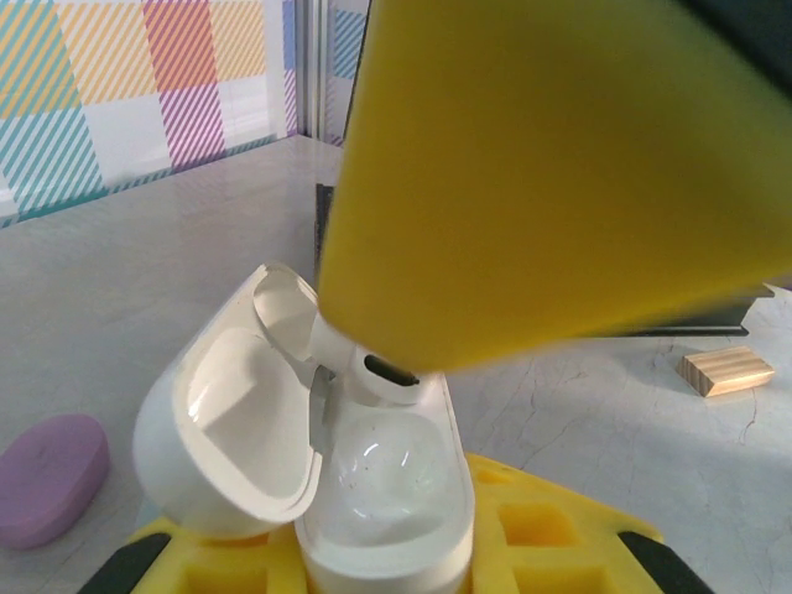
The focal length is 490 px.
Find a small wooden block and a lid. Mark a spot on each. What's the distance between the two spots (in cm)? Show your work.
Small wooden block: pixel (730, 370), depth ≈ 34.0 cm
Lid: pixel (227, 460), depth ≈ 5.0 cm
Gap in the image plane ≈ 26.1 cm
Depth gap = 34.0 - 5.0 = 29.0 cm
Total distance = sqrt(gap in the image plane^2 + depth gap^2) = sqrt(26.1^2 + 29.0^2) = 39.0 cm
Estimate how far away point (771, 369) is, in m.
0.344
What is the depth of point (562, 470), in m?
0.274
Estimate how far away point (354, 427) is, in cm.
7.1
